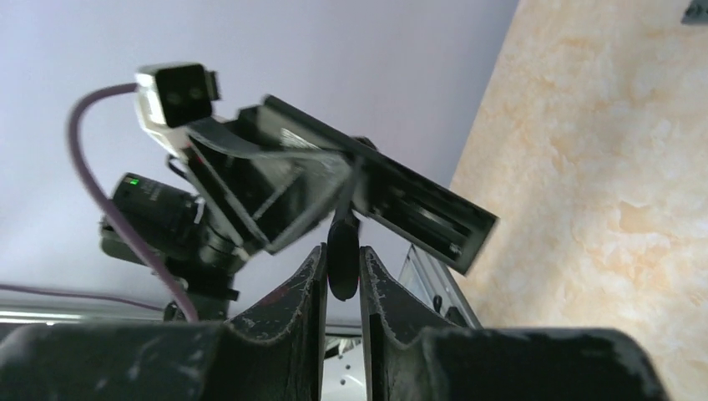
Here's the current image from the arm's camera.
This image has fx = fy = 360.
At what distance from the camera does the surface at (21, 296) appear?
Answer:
695 millimetres
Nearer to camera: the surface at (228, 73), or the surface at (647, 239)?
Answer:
the surface at (647, 239)
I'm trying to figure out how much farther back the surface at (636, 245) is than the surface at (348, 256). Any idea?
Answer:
186 millimetres
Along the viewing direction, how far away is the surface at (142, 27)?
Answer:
513 millimetres
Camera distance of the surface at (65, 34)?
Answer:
501 millimetres
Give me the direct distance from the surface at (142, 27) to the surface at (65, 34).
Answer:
103 millimetres
